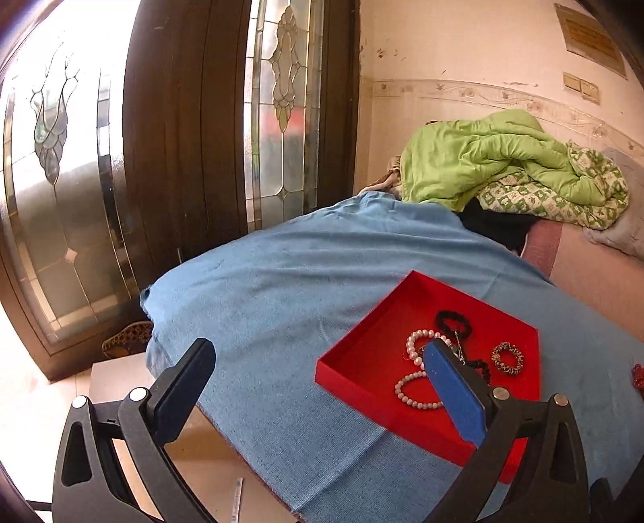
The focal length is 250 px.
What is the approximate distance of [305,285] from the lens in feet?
1.227

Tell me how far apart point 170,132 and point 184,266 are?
1.575 ft

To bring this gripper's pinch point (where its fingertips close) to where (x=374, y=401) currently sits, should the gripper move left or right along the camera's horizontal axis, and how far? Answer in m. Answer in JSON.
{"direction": "right", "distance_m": 0.046}

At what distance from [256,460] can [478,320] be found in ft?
1.143

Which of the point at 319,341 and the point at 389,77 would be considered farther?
the point at 389,77

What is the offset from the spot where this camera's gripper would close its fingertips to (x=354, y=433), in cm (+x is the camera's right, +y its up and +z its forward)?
(3.2, -11.3, 5.6)

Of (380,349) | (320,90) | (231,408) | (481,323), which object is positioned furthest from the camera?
(320,90)

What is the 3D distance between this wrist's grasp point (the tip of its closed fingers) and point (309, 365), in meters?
0.142

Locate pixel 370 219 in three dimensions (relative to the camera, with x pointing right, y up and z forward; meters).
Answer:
(0.130, 0.128, 0.621)

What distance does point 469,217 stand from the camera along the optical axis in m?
0.657

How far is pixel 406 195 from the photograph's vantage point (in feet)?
2.494

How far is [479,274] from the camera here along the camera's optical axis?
17.74 inches

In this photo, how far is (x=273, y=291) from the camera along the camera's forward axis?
1.171 ft

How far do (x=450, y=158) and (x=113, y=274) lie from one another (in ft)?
3.819

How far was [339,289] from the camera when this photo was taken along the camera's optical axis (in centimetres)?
37.2

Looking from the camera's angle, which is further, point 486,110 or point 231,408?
point 486,110

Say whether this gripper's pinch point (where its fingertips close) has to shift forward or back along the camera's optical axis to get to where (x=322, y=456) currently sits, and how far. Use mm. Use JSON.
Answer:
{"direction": "forward", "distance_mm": 38}

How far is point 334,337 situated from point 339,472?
161 millimetres

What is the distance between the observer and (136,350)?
0.676m

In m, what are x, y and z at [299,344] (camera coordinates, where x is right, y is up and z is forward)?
(-0.024, -0.088, 0.278)

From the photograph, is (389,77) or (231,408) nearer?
(231,408)

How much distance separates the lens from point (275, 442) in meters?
0.181

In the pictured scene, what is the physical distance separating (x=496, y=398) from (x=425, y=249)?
1.613 feet

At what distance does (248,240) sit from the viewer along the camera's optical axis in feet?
1.623

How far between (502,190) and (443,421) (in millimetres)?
702

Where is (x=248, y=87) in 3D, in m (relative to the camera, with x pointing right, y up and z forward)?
(-0.252, 0.647, 0.678)

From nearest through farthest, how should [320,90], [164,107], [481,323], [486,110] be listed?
[481,323]
[164,107]
[486,110]
[320,90]
